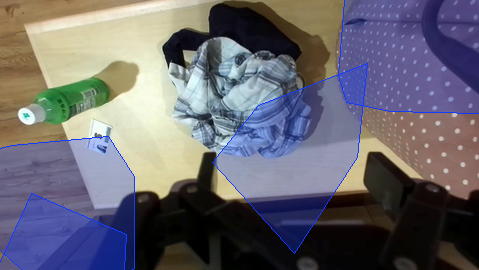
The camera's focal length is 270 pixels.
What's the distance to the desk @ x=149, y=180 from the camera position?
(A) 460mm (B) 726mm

B

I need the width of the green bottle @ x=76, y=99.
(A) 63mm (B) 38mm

A

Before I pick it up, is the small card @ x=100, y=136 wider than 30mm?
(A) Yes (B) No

A

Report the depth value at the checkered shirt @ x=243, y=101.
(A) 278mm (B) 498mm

B

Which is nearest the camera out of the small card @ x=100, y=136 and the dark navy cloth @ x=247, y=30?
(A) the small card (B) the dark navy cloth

B

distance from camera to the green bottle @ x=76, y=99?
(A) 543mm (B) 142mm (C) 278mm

A

